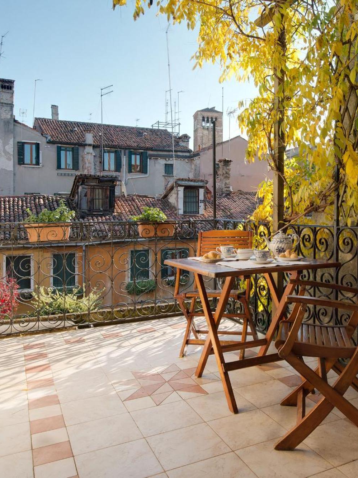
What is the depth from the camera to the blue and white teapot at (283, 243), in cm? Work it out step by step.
Opposite edges: (269, 249), (296, 234)
Physical size across the view ≈ 22.8 cm
Size in the image = √((296 − 269)² + (249 − 234)²) = 31 px
Focal length ≈ 420 px
Depth = focal length × physical size ÷ size in the image = 420 × 22.8 ÷ 31 = 308.9 cm
